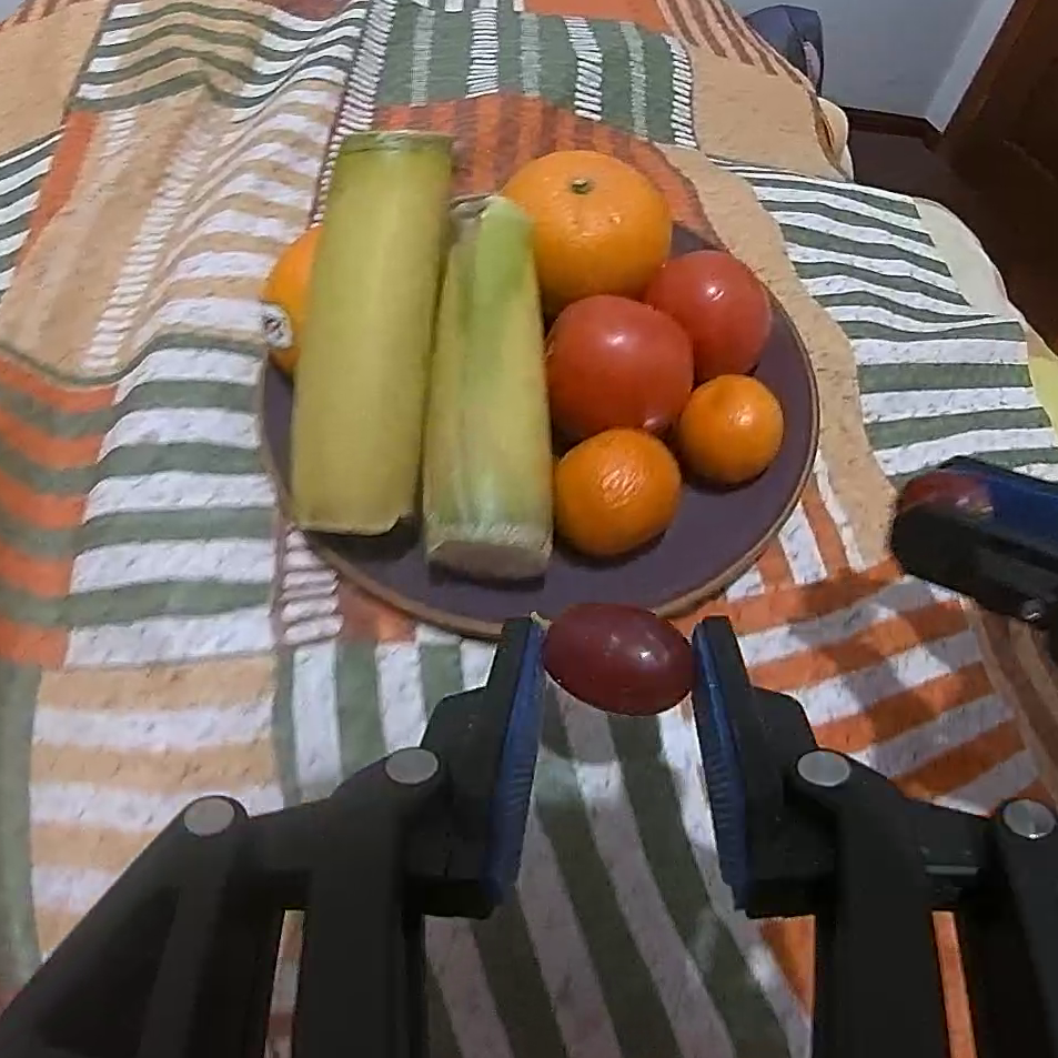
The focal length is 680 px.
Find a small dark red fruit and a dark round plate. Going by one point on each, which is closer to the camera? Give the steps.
Small dark red fruit: at (617, 658), depth ≈ 11.0 cm
Dark round plate: at (792, 439), depth ≈ 22.4 cm
Depths: 11.0 < 22.4
Closer to the camera: small dark red fruit
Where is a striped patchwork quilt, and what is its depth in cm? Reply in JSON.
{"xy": [64, 439], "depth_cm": 18.3}
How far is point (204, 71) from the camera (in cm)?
27.8
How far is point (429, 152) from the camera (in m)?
0.159
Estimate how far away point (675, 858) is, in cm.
15.1
